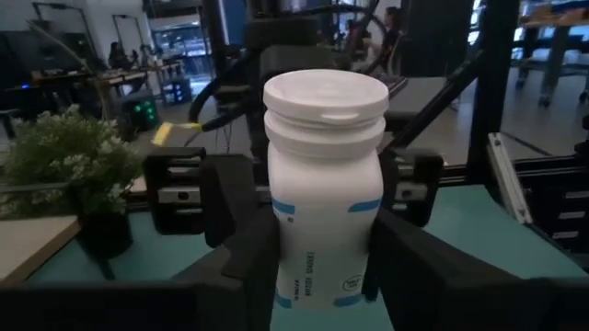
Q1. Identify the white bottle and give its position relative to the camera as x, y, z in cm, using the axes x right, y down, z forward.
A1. (0.7, -1.6, 7.5)

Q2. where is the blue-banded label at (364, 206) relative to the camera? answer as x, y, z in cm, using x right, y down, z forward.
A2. (2.0, 1.1, 8.6)

